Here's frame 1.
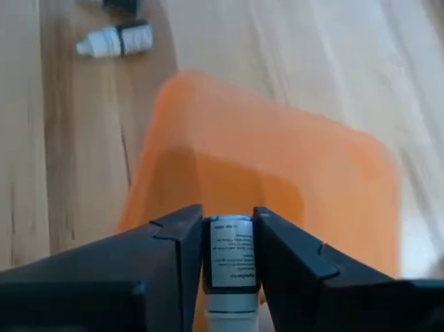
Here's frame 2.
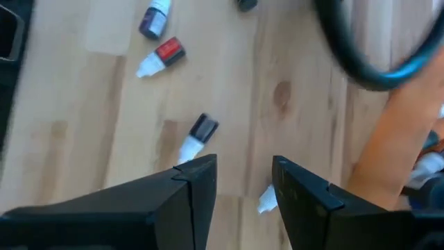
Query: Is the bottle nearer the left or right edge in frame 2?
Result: Left
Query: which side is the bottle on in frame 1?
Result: Left
